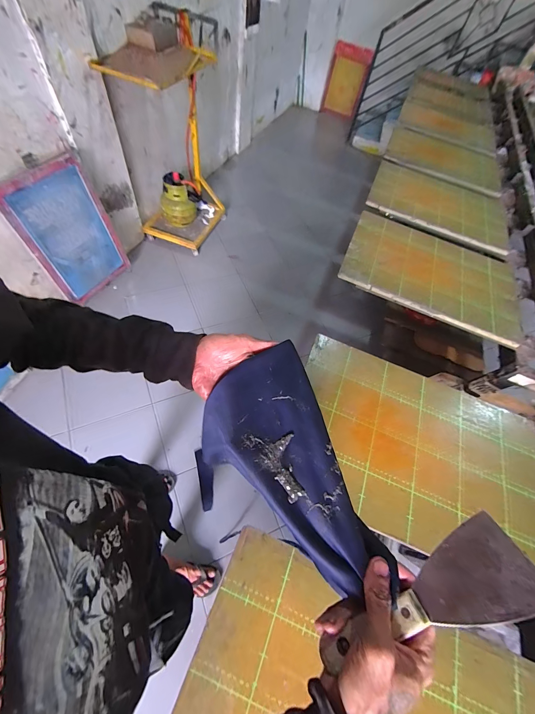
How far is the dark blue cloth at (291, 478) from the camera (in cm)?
31.1
